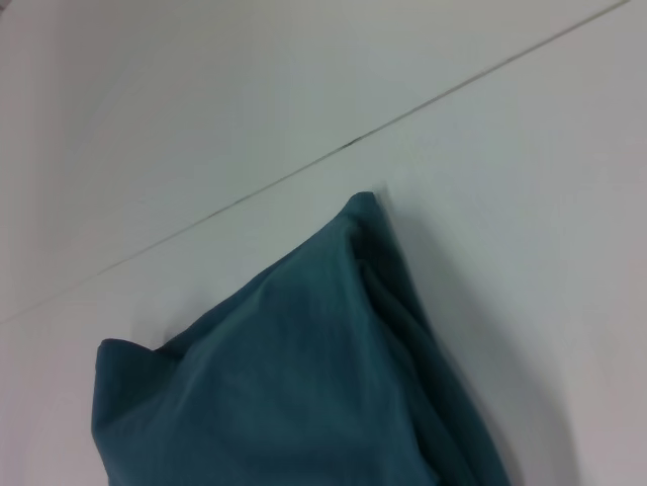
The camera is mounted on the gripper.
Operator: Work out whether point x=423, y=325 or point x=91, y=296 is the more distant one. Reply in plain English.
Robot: That would be point x=91, y=296.
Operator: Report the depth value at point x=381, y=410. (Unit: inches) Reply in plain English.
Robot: 10.9 inches.
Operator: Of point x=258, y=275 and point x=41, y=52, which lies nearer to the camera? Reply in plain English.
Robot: The closer one is point x=258, y=275.
